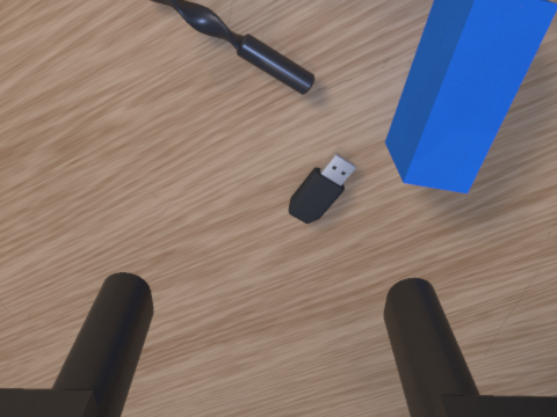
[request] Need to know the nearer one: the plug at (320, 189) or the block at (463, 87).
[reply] the block
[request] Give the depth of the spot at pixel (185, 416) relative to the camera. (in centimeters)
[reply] 33.3 centimeters
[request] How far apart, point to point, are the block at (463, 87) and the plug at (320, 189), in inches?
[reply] 3.1 inches
